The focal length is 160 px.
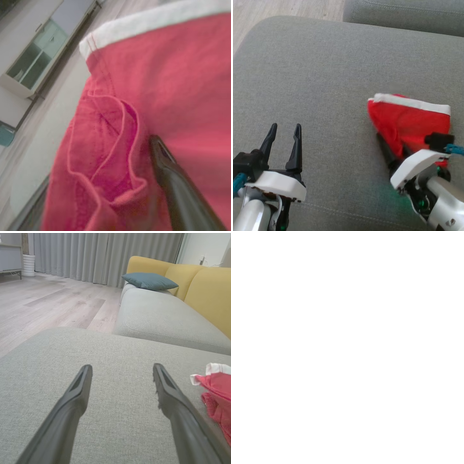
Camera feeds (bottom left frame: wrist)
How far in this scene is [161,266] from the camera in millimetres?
2549

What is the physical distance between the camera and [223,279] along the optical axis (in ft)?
3.27

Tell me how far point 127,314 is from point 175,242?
3224 millimetres

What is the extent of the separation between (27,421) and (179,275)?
6.722 feet

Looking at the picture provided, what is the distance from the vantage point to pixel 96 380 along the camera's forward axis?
0.939 ft

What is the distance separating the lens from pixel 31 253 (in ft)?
10.73

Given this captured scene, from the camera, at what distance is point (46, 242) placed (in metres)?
3.31

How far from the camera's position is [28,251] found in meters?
2.86

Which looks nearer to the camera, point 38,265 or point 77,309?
point 77,309

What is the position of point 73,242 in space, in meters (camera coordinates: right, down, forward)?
(-0.842, -2.163, 3.261)

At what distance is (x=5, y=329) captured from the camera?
113.8cm

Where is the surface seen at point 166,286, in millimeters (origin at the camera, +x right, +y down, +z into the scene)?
(539, -663, 1677)

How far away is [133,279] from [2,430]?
1.76m

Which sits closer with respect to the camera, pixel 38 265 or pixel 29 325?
pixel 29 325

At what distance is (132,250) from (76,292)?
1.71 metres

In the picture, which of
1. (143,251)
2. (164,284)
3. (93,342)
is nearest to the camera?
(93,342)

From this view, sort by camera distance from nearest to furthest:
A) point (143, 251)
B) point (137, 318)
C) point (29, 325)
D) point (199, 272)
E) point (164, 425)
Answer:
point (164, 425)
point (137, 318)
point (29, 325)
point (199, 272)
point (143, 251)

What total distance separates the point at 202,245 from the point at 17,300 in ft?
7.97

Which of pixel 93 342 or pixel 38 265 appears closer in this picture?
pixel 93 342

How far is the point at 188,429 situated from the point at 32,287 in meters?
2.72

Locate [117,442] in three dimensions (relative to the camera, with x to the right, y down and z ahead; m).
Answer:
(0.003, 0.122, 0.197)

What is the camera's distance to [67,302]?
195.5 centimetres

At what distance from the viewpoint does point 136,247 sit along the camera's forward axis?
126.77 inches
